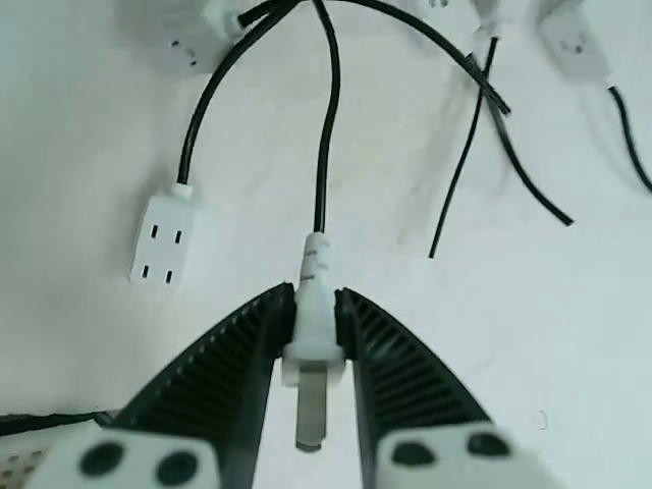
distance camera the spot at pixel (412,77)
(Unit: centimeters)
Roughly 26.9 centimeters from the viewpoint.
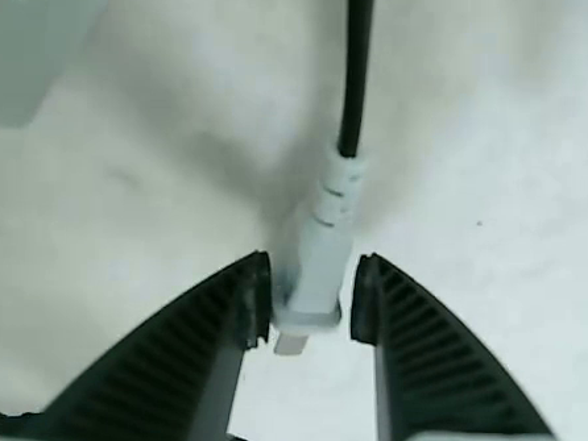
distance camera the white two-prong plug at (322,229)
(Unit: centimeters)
Roughly 11.5 centimeters from the viewpoint.
